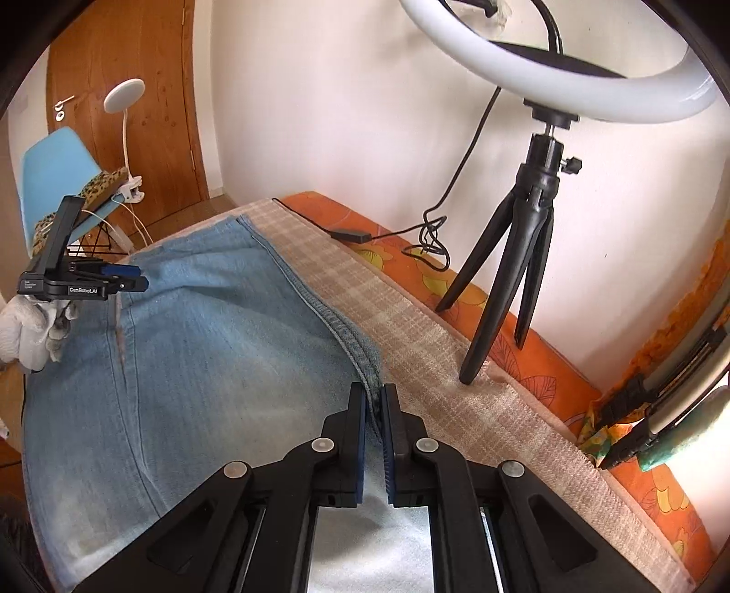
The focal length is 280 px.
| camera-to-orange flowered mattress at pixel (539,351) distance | 10.4 inches |
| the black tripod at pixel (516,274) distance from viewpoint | 7.0 inches |
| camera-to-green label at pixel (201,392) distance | not in frame |
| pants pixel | (205,342) |
